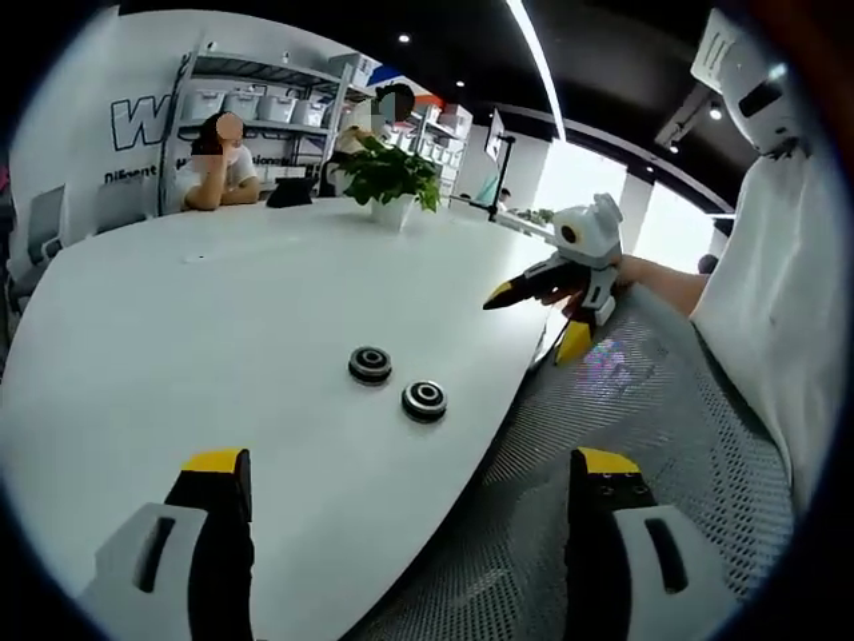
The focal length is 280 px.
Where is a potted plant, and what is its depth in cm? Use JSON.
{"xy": [392, 179], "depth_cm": 82.2}
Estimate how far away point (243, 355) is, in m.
0.258
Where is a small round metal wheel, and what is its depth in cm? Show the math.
Location: (422, 399)
Endpoints: (402, 401), (446, 401)
Size in pixels = 446 - 402 = 44 px
Actual size ≈ 4.2 cm
Depth = focal length · actual size / size in pixels = 280 · 4.2 / 44 = 26.7 cm
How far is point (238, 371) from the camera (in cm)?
23.7
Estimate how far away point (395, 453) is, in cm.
21.3
